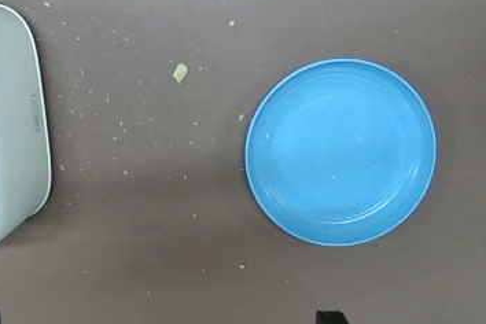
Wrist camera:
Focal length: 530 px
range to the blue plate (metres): 0.57
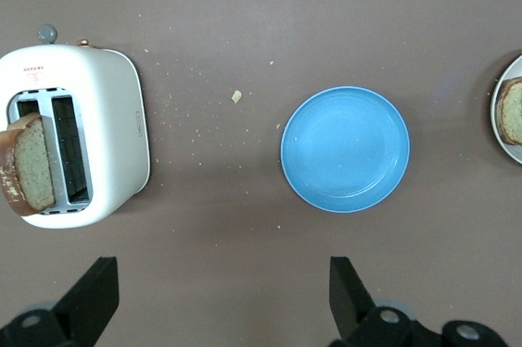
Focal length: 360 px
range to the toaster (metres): 0.41
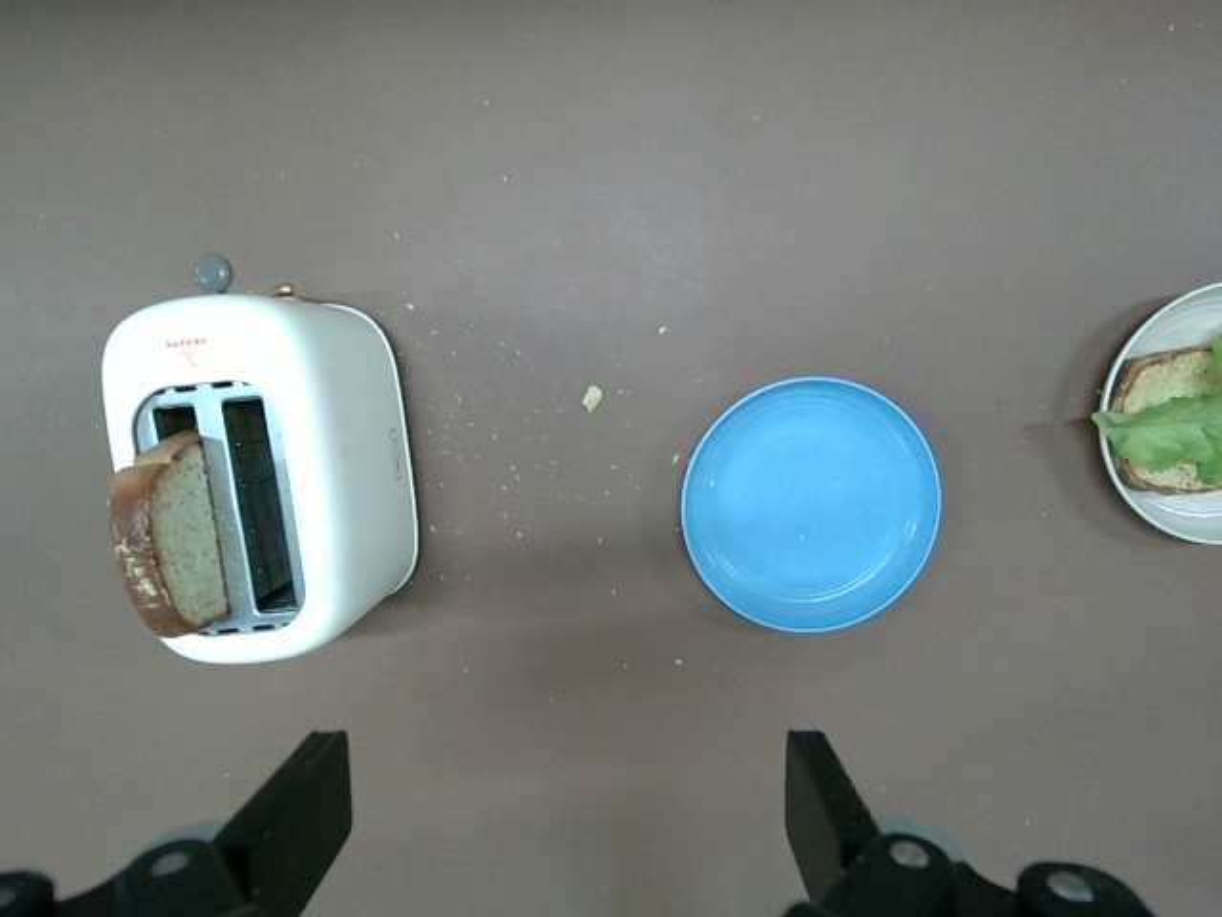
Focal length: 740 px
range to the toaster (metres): 0.42
